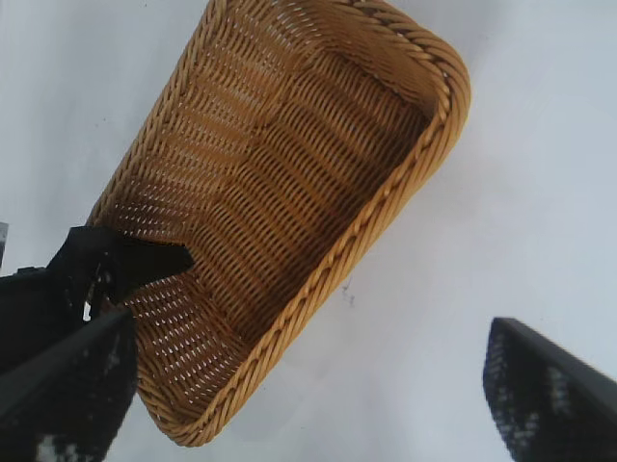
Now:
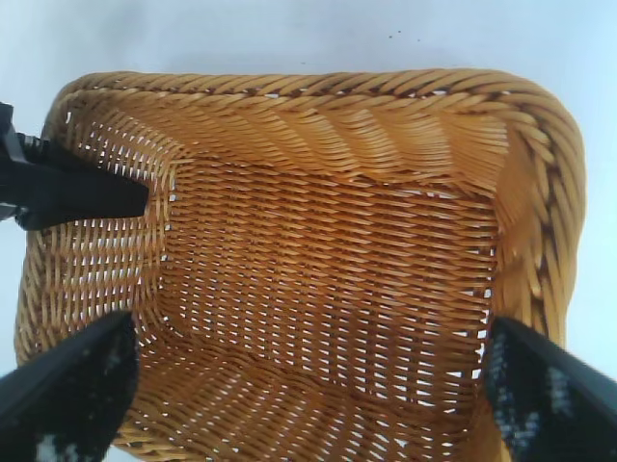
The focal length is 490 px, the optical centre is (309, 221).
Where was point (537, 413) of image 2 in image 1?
on the gripper
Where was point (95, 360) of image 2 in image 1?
on the gripper
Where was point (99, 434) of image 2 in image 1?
on the gripper
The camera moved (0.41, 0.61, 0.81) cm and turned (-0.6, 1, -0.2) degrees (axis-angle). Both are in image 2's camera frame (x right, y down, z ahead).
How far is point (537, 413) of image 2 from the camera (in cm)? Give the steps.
Match in image 1: it moves with the camera, so can't triangulate
Estimated depth ≈ 9.8 cm
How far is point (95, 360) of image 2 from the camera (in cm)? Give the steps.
Match in image 1: it moves with the camera, so can't triangulate
Estimated depth ≈ 9.9 cm
